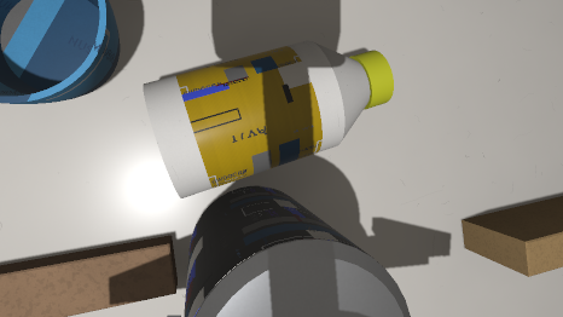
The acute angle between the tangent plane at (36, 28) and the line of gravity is 90°.
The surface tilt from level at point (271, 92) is 14°.
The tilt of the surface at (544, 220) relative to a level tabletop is 90°.
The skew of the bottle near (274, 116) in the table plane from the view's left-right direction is 17°.
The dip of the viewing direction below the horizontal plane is 76°.
